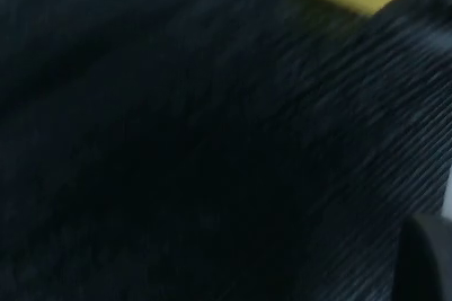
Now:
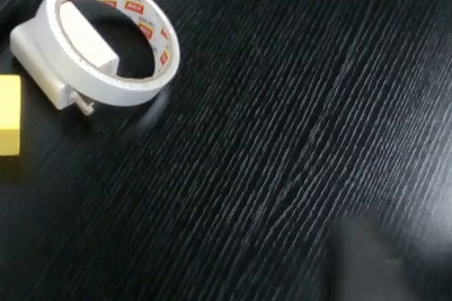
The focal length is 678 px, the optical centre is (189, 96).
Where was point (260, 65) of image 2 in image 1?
out of view
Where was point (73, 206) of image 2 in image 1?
[414, 99]
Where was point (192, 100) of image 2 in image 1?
out of view
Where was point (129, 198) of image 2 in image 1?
out of view
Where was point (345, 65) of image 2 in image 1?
out of view
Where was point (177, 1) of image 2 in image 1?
out of view
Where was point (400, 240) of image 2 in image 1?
out of view
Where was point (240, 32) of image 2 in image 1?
out of view
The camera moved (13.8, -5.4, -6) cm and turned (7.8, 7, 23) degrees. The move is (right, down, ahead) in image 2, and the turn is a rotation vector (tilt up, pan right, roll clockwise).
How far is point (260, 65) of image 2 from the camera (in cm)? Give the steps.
In image 1: out of view, so can't triangulate
Depth ~ 48.5 cm
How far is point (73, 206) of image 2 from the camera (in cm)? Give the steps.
In image 1: (414, 99)
Lens distortion: small
Corrected for the turn = (414, 99) rotated by (-7.8, -7, -23) degrees = (329, 118)
Shift in x = 329 - 73 = 256 px
Pixels from centre = 329 - 189 = 140 px
Depth = (focal length * move right - pixels from centre * move ahead) / shift = (678 * 13.8 - 140 * (-6)) / 256 = (9356.4 - (-840)) / 256 = 10196.4 / 256 = 39.8 cm
